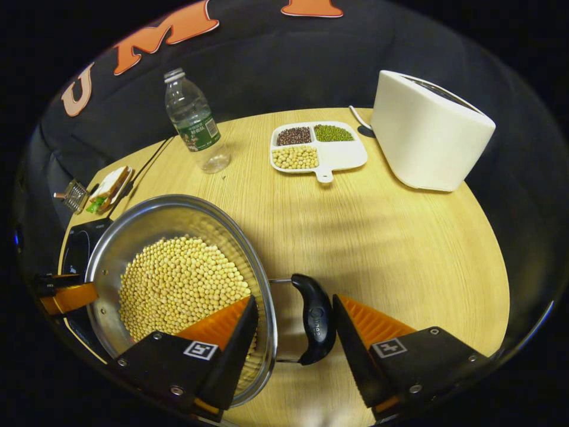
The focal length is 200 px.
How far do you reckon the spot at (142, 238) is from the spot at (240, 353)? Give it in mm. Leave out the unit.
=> 216
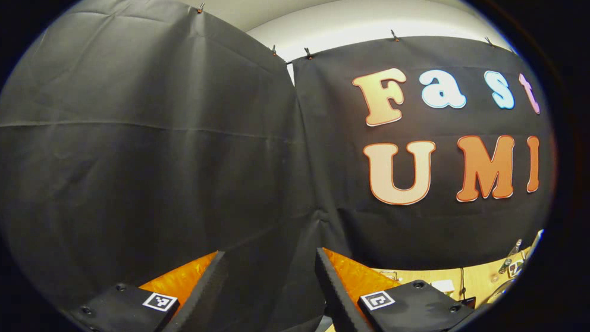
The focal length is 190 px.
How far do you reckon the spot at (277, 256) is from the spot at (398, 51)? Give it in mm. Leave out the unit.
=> 1295
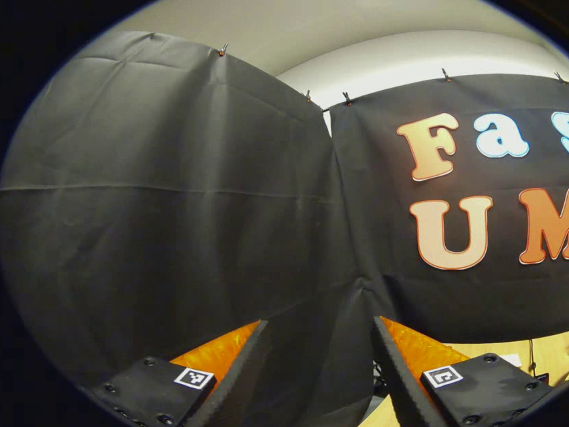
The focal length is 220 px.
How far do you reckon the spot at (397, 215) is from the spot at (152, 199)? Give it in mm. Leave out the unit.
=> 910
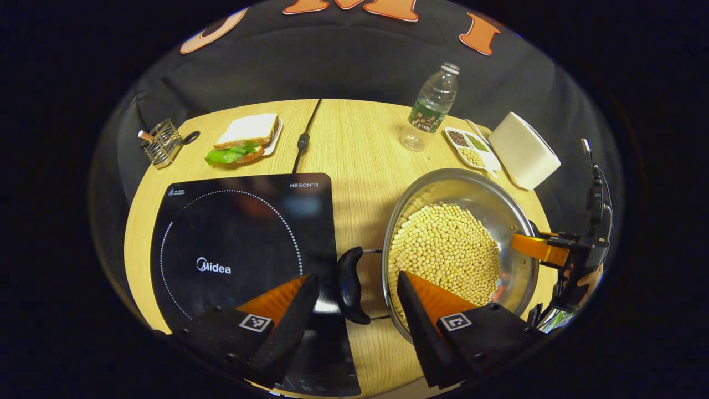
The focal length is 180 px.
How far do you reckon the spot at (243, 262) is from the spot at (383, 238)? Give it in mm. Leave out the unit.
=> 162
